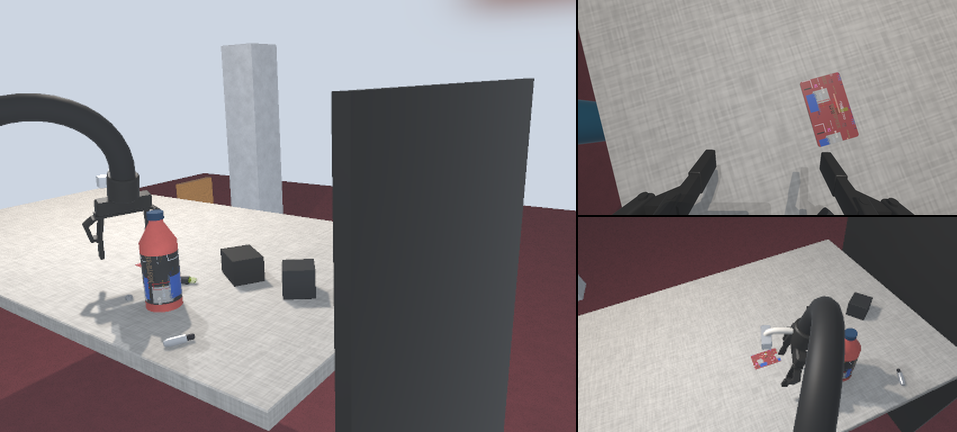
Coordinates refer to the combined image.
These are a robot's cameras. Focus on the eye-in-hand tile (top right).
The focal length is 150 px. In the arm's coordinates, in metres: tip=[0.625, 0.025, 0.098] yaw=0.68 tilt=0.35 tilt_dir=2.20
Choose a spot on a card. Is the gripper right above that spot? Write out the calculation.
Card: pixel (829, 109)
Where the gripper would land: (767, 146)
Error right in the image ≈ 0.078 m
Error up in the image ≈ 0.049 m
Image right, in the arm's axes = (cos(yaw), sin(yaw)) = (cos(0.68), sin(0.68)) = (0.778, 0.629)
Image up, in the arm's axes = (-sin(yaw), cos(yaw)) = (-0.629, 0.778)
Move = error right * image right + error up * image up = 0.078 * (0.778, 0.629) + 0.049 * (-0.629, 0.778) = (0.030, 0.087) m
Goal = tip + move = (0.625, 0.025) + (0.030, 0.087) = (0.655, 0.112) m
Length of the move = sqrt(0.030^2 + 0.087^2) = 0.092 m
Lined up (within 0.02 m)? 0.092 >= 0.02, so no
